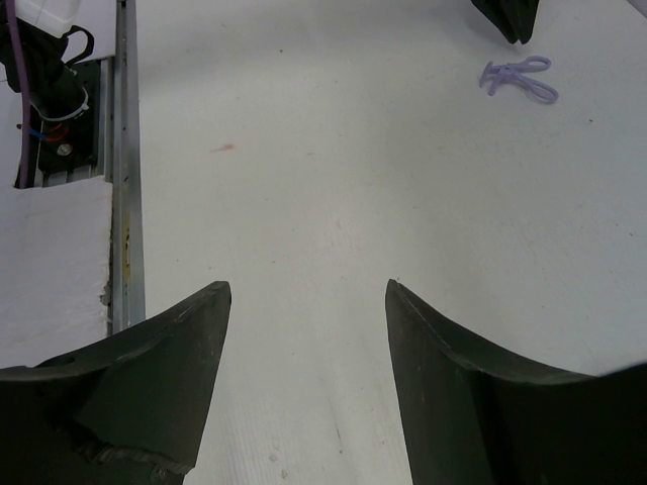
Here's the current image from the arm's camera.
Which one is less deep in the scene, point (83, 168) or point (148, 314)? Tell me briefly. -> Point (148, 314) is in front.
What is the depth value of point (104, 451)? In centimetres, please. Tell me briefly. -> That's 6.8 cm.
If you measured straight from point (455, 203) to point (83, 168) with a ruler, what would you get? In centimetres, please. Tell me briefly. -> They're about 44.7 cm apart.
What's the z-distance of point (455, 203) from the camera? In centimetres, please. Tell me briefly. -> 42.0 cm from the camera.
